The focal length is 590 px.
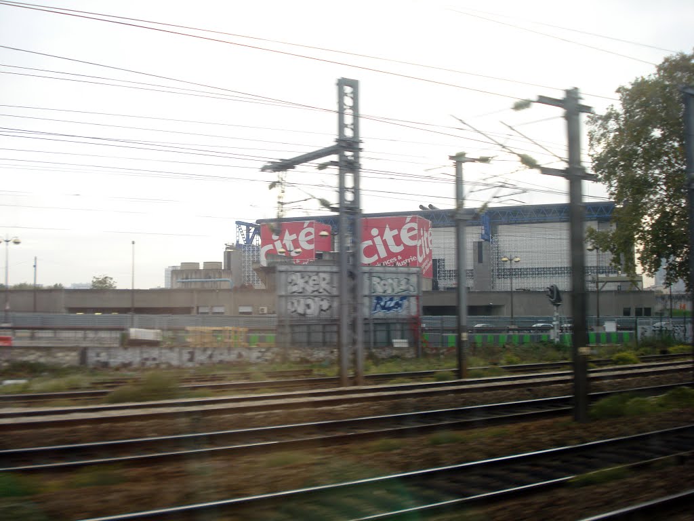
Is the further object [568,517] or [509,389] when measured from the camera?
[509,389]

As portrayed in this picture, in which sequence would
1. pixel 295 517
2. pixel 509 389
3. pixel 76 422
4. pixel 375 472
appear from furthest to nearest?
pixel 509 389 > pixel 76 422 > pixel 375 472 > pixel 295 517

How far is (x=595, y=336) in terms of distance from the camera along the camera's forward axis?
129ft

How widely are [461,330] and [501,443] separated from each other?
1031 cm

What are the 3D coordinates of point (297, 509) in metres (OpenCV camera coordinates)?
(-0.55, 2.81, 6.63)

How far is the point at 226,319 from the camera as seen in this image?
140 ft

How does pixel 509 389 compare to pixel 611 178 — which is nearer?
pixel 509 389

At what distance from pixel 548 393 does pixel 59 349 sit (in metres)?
20.5

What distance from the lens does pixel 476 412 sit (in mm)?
13312

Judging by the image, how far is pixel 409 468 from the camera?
8.53 meters

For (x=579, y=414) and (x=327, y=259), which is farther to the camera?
(x=327, y=259)

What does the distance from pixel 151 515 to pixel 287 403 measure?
7648mm

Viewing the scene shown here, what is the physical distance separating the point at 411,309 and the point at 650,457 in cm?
2692

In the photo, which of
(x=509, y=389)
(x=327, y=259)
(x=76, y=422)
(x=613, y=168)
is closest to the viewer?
(x=76, y=422)

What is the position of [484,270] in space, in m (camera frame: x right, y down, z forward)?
(15.14, 1.08, 64.75)

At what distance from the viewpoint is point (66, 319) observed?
39.4 meters

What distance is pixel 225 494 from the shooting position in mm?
7270

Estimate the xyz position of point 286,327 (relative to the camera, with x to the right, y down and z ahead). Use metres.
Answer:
(-3.20, 3.56, 30.95)

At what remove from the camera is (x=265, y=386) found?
1877cm

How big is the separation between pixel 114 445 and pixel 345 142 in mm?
11870

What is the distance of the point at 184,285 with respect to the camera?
75375mm

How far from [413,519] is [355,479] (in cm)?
154

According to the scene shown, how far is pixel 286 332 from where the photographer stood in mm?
30641
